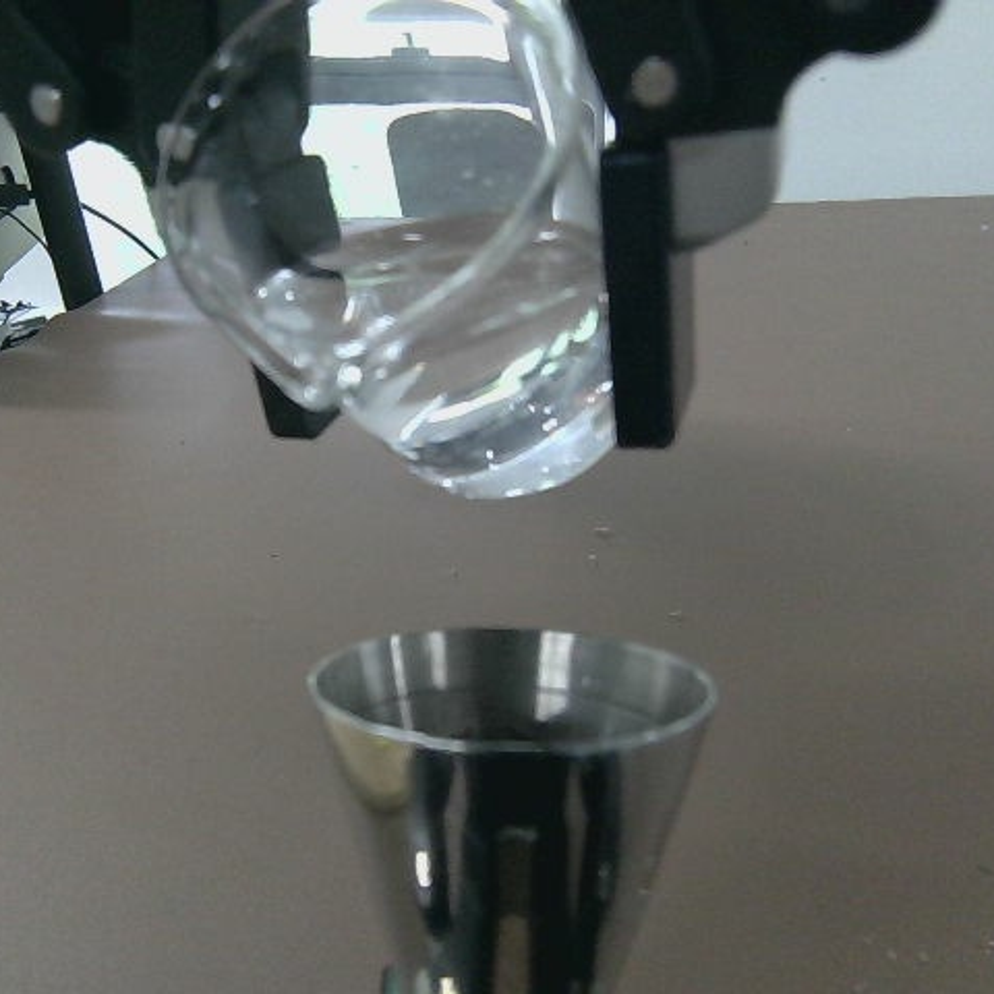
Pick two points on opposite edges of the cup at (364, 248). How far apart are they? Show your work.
Actual size ≈ 5.0 cm
Endpoints: (169, 254), (600, 242)
Apparent size = √((600 - 169)² + (254 - 242)²) = 431 px
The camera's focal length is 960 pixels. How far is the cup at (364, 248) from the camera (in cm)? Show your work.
Depth = focal length · actual size / apparent size = 960 · 5.0 / 431 = 11.1 cm
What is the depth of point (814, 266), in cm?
85.3
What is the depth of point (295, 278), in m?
0.11
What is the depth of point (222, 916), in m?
0.30
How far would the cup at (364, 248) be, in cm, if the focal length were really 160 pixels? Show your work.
Depth = focal length · actual size / apparent size = 160 · 5.0 / 431 = 1.9 cm
